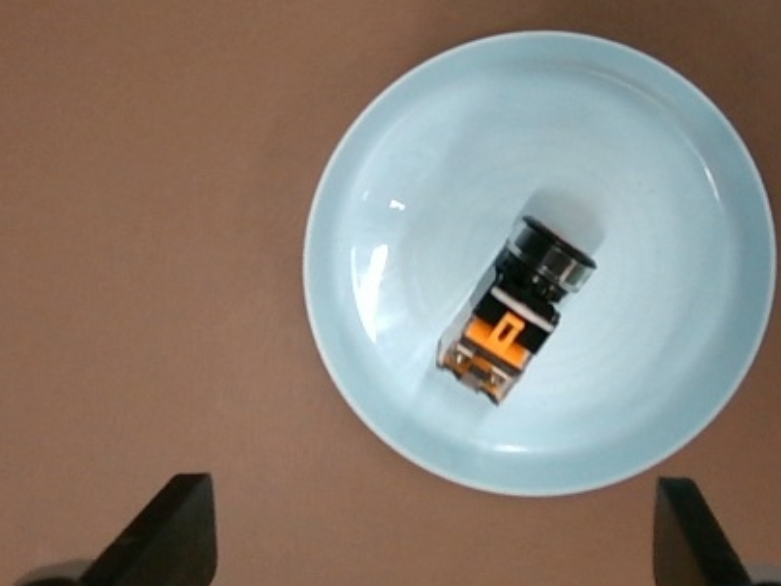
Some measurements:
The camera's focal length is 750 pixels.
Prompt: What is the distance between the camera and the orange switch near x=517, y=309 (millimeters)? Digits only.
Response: 274

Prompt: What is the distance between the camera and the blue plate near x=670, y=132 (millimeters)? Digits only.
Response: 294

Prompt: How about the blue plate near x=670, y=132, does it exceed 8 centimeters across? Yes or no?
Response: yes

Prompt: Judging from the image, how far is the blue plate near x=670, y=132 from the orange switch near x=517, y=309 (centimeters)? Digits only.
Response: 9.3

